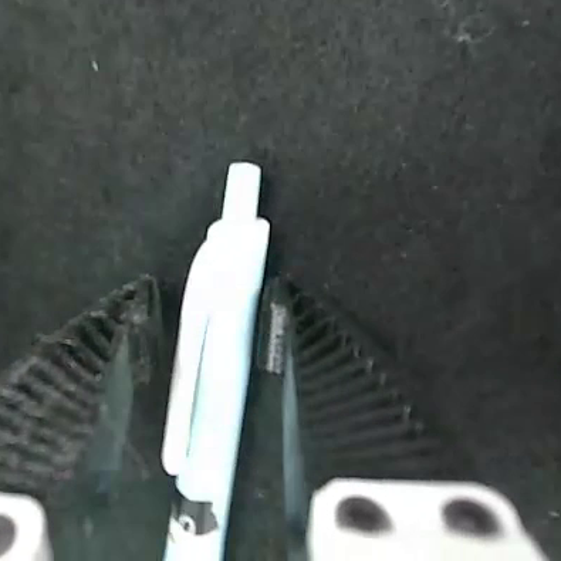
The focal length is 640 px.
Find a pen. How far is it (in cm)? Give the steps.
Position in the image: (216, 334)
Endpoints: (175, 357), (248, 367)
Size in the image = √((248 - 175)² + (367 - 357)²) = 74 px
Actual size ≈ 1.4 cm
Distance = focal length · actual size / size in the image = 640 · 1.4 / 74 = 12.1 cm
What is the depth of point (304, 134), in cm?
11.8
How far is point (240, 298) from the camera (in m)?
0.119
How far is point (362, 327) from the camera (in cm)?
13.0
